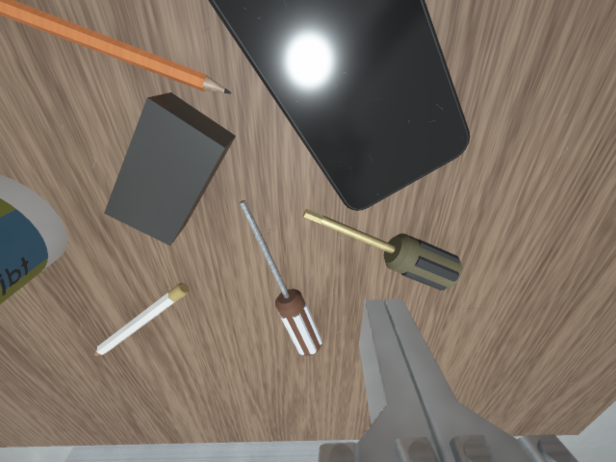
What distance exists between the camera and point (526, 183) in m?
0.150

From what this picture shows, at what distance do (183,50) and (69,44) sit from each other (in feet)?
0.155

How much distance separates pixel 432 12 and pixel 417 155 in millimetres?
56

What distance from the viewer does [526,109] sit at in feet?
0.428

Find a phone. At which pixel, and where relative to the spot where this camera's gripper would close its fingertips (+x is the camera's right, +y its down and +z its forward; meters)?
(355, 87), offset (-0.005, -0.095, 0.021)

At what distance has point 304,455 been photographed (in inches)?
16.23

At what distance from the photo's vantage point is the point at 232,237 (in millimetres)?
167

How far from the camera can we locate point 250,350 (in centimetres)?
22.6

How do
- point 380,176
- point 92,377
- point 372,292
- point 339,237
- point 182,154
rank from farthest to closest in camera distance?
point 92,377 > point 372,292 > point 339,237 > point 380,176 > point 182,154

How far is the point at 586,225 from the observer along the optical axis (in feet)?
0.542

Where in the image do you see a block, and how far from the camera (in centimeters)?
[166, 167], 12.1 centimeters

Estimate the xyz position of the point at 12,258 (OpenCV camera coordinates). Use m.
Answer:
(-0.144, 0.013, 0.133)

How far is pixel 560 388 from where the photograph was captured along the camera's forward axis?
261mm

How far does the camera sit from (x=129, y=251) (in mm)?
172

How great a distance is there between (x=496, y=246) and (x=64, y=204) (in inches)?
10.18

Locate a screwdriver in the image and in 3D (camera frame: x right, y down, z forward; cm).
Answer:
[405, 254], at (5.3, 1.3, 14.8)

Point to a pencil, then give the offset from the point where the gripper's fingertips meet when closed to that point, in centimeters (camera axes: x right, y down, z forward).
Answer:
[107,45], offset (-10.6, -10.8, 1.3)

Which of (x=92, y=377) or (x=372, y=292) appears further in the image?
(x=92, y=377)

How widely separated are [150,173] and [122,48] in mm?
50

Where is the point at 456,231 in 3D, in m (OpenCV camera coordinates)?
(0.091, 0.000, 0.166)

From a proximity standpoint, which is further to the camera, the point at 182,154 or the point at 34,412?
the point at 34,412
